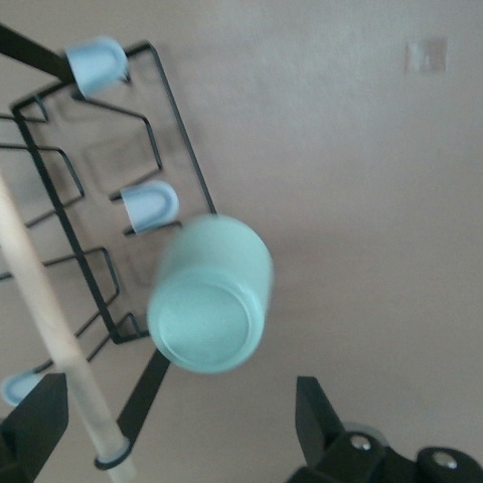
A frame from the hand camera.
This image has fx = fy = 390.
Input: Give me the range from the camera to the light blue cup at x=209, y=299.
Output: Approximately 6.9 inches.
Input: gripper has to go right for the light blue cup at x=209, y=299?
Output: Yep.
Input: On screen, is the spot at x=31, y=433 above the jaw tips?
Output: Nope.
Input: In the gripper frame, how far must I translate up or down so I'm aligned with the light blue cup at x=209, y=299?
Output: 1.3 inches up.
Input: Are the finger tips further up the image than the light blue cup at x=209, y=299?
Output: Nope.
